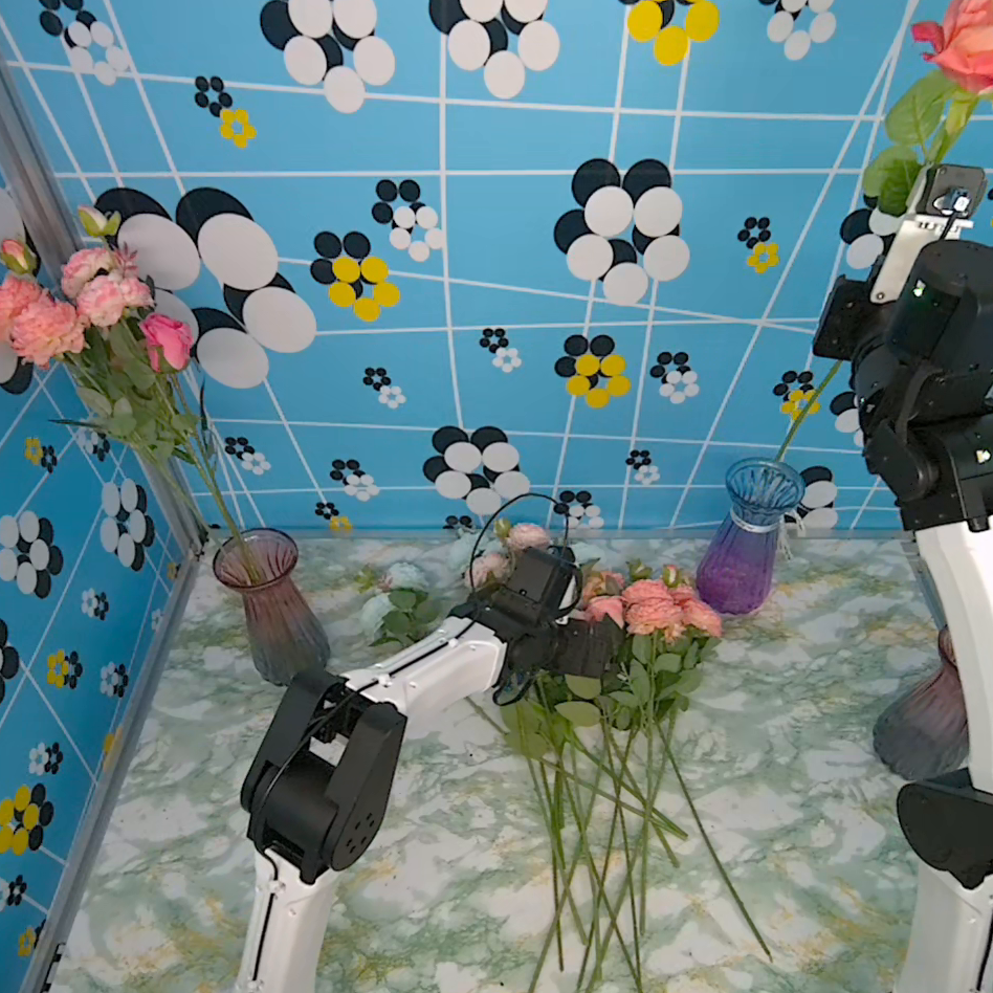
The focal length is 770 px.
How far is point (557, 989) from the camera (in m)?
0.81
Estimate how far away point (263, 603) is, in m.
0.93
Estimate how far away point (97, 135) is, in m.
0.82
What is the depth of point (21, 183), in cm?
82.3
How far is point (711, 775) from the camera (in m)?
0.97
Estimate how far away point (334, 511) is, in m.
1.24
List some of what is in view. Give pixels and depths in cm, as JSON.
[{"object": "magenta pink rose stem", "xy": [167, 339], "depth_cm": 79.8}, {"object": "large pink carnation stem", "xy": [31, 324], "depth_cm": 74.5}, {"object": "pink grey ribbed glass vase", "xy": [290, 648], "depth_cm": 99.2}, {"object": "purple blue ribbed glass vase", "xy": [741, 549], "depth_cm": 103.5}]
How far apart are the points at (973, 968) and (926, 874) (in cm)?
9.1
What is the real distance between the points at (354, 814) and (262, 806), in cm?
7.5
